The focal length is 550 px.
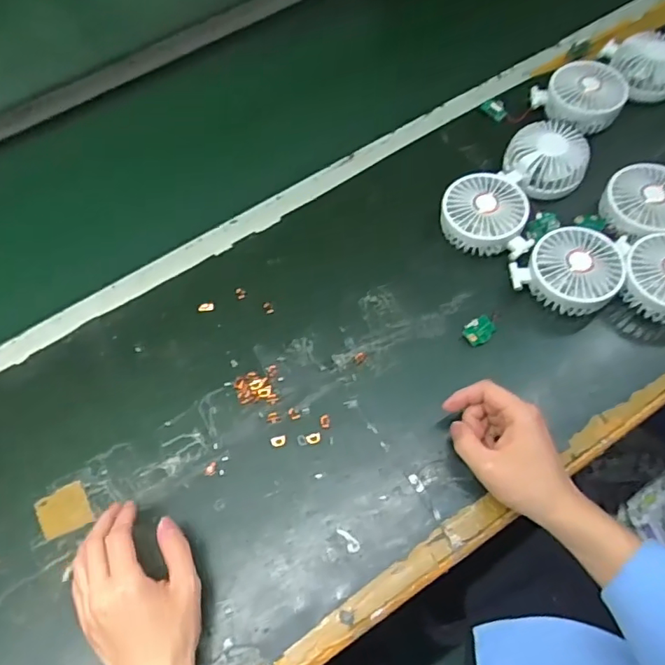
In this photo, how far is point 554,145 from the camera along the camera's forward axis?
57.5 cm

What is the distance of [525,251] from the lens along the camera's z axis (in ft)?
1.792

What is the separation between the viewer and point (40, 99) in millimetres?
807

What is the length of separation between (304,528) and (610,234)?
0.416 metres

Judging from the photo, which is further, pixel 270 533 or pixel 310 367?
pixel 310 367

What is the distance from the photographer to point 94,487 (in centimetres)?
51.2

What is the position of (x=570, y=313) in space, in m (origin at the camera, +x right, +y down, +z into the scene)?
(0.233, -0.018, 0.536)

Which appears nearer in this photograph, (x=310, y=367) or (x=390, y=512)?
(x=390, y=512)

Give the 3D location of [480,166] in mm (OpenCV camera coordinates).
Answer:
(172, -193, 637)

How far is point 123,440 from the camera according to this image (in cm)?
52.9

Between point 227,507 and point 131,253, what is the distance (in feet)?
1.105

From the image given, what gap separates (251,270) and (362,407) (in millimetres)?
200

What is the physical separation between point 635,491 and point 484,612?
623 mm

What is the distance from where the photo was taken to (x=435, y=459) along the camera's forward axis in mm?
499

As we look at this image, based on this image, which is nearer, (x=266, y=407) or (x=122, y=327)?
(x=266, y=407)

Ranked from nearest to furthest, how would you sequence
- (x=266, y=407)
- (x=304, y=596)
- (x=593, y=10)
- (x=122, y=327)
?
(x=304, y=596)
(x=266, y=407)
(x=122, y=327)
(x=593, y=10)

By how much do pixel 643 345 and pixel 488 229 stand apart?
18.7cm

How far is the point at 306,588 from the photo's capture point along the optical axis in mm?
464

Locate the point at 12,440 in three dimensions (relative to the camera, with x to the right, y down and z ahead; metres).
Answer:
(-0.311, 0.105, 0.533)

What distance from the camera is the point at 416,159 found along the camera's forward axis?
2.116 feet

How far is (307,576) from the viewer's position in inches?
18.46

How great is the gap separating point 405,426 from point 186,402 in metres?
0.215

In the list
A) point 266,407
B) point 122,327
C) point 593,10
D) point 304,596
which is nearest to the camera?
point 304,596
